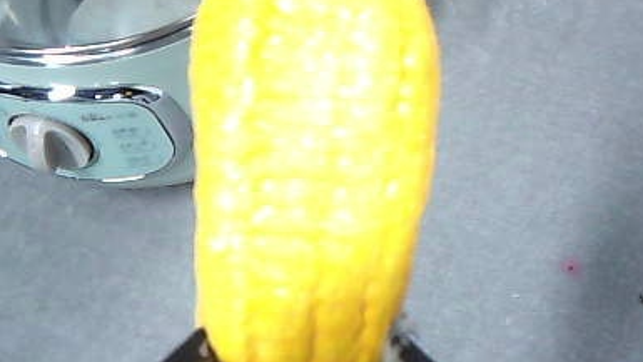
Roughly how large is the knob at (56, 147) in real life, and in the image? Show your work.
True size ≈ 4.0 cm
Edge pixels: (9, 132), (91, 159)
Size in pixels = √((91 - 9)² + (159 - 132)²) = 86 px
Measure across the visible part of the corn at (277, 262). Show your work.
True size ≈ 3.3 cm
Edge pixels: (196, 262), (410, 262)
Size in pixels = 410 - 196 = 214 px
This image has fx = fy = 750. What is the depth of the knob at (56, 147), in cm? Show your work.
Depth = focal length · true size / size in pixels = 750 · 4.0 / 86 = 34.9 cm
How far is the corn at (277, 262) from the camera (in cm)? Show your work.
Depth = focal length · true size / size in pixels = 750 · 3.3 / 214 = 11.6 cm
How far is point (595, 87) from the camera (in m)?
0.44
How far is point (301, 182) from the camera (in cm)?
10.7
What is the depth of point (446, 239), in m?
0.41
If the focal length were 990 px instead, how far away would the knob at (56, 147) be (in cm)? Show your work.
Depth = focal length · true size / size in pixels = 990 · 4.0 / 86 = 46.0 cm
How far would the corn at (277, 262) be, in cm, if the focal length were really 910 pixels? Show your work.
Depth = focal length · true size / size in pixels = 910 · 3.3 / 214 = 14.0 cm
